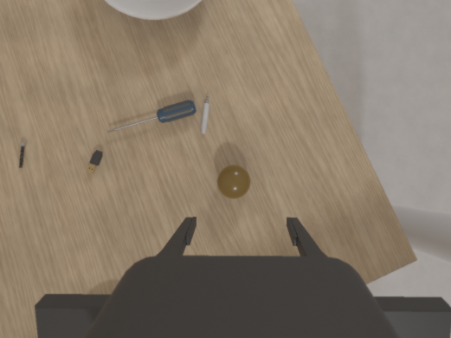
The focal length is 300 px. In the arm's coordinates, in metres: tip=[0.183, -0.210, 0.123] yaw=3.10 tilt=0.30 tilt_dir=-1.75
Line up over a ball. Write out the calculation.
Ball: at (234, 181)
Where the gripper would land: (234, 198)
Gap right in the image ~ -0.001 m
Gap up in the image ~ 0.020 m
Image right, in the arm's axes = (cos(yaw), sin(yaw)) = (cos(3.10), sin(3.10)) = (-0.999, 0.042)
Image up, in the arm's axes = (-sin(yaw), cos(yaw)) = (-0.042, -0.999)
Move = gap right * image right + gap up * image up = -0.001 * (-0.999, 0.042) + 0.020 * (-0.042, -0.999) = (0.000, -0.020) m
Target = tip + move = (0.183, -0.210) + (0.000, -0.020) = (0.183, -0.230) m
Length of the move = sqrt(0.000**2 + (-0.020)**2) = 0.02000 m
Lined up before the move (within 0.02 m)? 0.02000 >= 0.02, so no
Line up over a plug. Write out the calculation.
Plug: at (205, 115)
Where the gripper would land: (234, 198)
Gap right in the image ~ -0.040 m
Gap up in the image ~ 0.108 m
Image right, in the arm's axes = (cos(yaw), sin(yaw)) = (cos(3.10), sin(3.10)) = (-0.999, 0.042)
Image up, in the arm's axes = (-sin(yaw), cos(yaw)) = (-0.042, -0.999)
Move = gap right * image right + gap up * image up = -0.040 * (-0.999, 0.042) + 0.108 * (-0.042, -0.999) = (0.035, -0.110) m
Target = tip + move = (0.183, -0.210) + (0.035, -0.110) = (0.218, -0.320) m
Length of the move = sqrt(0.035**2 + (-0.110)**2) = 0.115 m
Lined up before the move (within 0.02 m)? 0.115 >= 0.02, so no
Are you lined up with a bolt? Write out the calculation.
Bolt: at (22, 153)
Where the gripper would land: (234, 198)
Gap right in the image ~ -0.281 m
Gap up in the image ~ 0.054 m
Image right, in the arm's axes = (cos(yaw), sin(yaw)) = (cos(3.10), sin(3.10)) = (-0.999, 0.042)
Image up, in the arm's axes = (-sin(yaw), cos(yaw)) = (-0.042, -0.999)
Move = gap right * image right + gap up * image up = -0.281 * (-0.999, 0.042) + 0.054 * (-0.042, -0.999) = (0.278, -0.066) m
Target = tip + move = (0.183, -0.210) + (0.278, -0.066) = (0.461, -0.276) m
Length of the move = sqrt(0.278**2 + (-0.066)**2) = 0.286 m
Lined up (within 0.02 m)? 0.286 >= 0.02, so no
